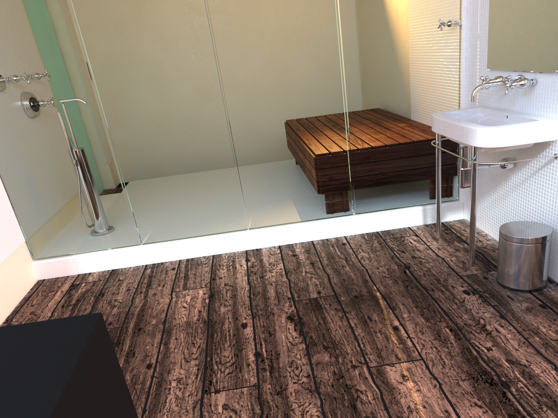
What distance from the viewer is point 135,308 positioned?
2533 mm

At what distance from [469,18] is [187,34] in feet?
5.10

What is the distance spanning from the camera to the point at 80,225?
9.64ft

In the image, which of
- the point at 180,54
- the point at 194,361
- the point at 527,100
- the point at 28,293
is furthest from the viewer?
the point at 28,293

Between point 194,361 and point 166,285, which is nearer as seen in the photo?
point 194,361

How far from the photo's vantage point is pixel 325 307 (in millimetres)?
2310

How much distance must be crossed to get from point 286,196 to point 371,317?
1071 mm

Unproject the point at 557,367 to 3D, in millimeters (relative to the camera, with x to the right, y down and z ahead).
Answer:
(1002, 500, 1739)

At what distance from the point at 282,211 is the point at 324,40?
1.03m

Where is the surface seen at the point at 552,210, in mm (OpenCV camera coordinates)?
(1251, -82, 2206)

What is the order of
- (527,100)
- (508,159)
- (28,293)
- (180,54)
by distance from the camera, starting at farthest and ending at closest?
(28,293) → (180,54) → (508,159) → (527,100)

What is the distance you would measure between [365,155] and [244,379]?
162 centimetres

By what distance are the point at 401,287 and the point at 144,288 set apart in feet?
4.64

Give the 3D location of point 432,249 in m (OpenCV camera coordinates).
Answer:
(0.88, 0.12, 2.77)

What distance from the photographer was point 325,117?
283cm

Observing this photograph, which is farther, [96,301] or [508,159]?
[96,301]

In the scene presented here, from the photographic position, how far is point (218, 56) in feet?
8.72

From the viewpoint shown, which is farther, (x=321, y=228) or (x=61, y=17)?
(x=321, y=228)

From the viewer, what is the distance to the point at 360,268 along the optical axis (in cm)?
266

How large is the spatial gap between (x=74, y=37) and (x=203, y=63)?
0.68 m

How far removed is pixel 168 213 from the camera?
296 centimetres

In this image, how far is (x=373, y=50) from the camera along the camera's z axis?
272 centimetres

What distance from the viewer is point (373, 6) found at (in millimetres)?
2649
